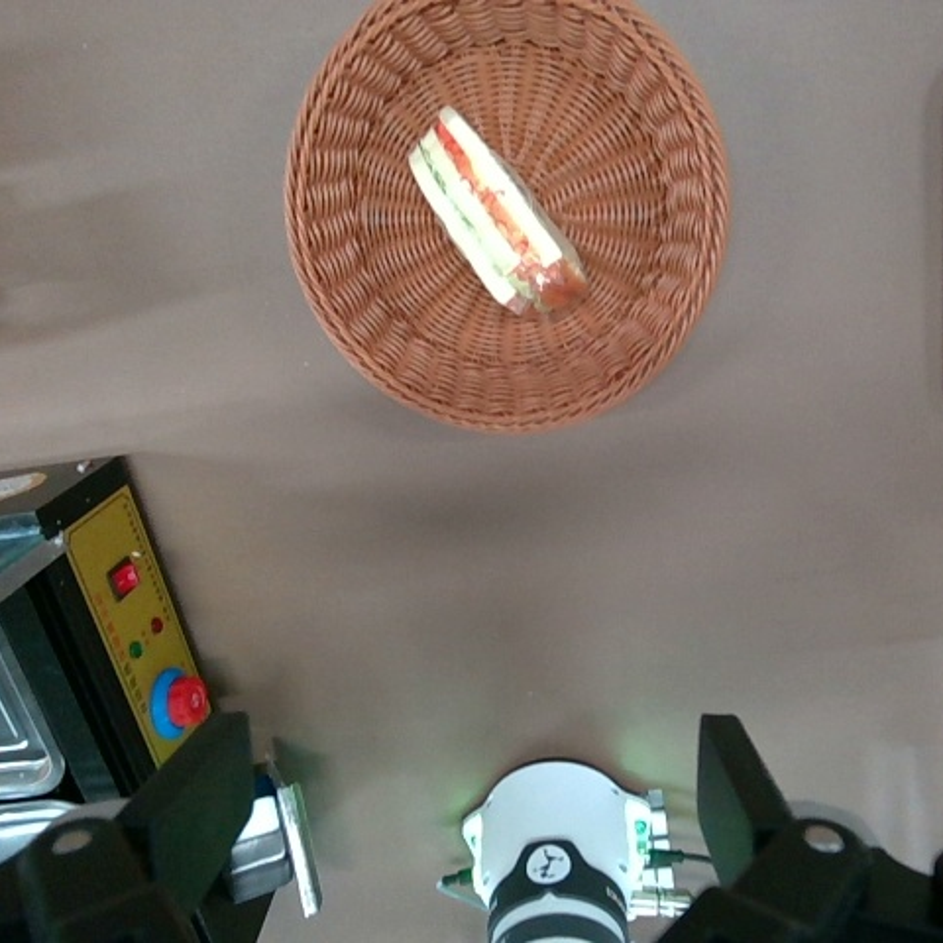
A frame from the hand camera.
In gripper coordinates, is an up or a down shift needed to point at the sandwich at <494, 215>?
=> up
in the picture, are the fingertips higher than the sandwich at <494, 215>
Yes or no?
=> no
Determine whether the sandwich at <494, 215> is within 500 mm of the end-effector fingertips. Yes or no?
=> yes
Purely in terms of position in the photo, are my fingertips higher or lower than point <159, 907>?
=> higher
